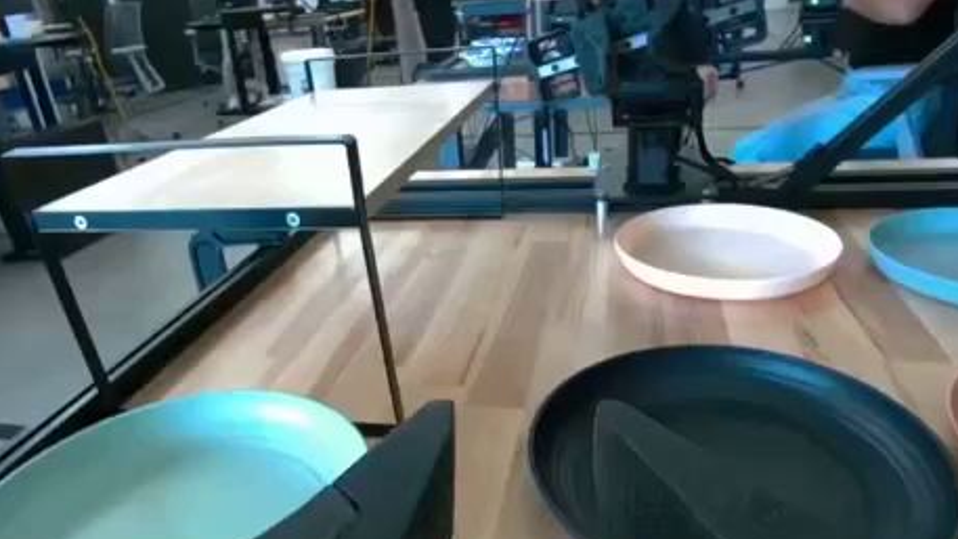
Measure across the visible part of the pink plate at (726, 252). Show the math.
Real size ≈ 18.2 cm
Edges: (617, 251), (841, 251)
Size in pixels = 841 - 617 = 224 px
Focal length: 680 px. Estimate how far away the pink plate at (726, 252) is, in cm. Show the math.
Distance = focal length × real size / size in pixels = 680 × 18.2 / 224 = 55.2 cm
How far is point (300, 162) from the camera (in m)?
0.43
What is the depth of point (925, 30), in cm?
189.3
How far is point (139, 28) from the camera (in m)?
4.80
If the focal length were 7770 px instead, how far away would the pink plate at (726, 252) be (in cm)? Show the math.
Distance = focal length × real size / size in pixels = 7770 × 18.2 / 224 = 631.3 cm
